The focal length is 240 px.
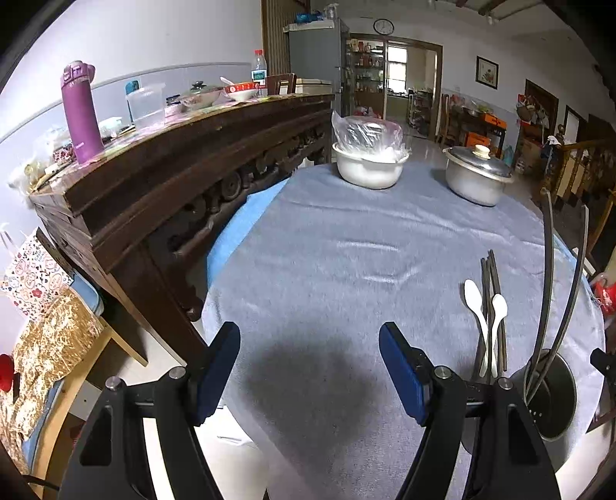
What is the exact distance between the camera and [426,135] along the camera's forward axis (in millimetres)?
3849

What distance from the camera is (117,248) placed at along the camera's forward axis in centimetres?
21.9

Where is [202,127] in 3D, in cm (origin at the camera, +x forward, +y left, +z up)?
(29.5, 16.2, 21.1)

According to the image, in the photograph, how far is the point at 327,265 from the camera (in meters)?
0.350

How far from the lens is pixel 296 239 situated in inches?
15.58

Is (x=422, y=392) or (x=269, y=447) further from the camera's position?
(x=269, y=447)

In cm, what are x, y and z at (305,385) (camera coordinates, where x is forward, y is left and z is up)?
(22.2, 0.2, -12.7)

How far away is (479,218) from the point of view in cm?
45.3

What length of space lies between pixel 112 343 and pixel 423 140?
487.4 cm

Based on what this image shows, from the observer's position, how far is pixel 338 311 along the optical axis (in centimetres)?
29.0

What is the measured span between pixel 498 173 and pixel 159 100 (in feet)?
2.565

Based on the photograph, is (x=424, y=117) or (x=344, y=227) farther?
(x=424, y=117)

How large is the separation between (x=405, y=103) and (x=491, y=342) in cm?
519.8

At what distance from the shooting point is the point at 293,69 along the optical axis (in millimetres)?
2216

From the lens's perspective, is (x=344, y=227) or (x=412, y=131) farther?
(x=412, y=131)

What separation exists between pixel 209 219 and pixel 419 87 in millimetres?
5081

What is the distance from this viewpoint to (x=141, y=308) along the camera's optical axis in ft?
0.893

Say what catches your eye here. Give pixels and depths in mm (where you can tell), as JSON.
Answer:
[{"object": "lidded metal pot", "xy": [476, 175], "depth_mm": 447}, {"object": "dark metal utensil cup", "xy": [553, 389]}, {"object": "dark carved wooden sideboard", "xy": [173, 169], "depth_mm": 277}]
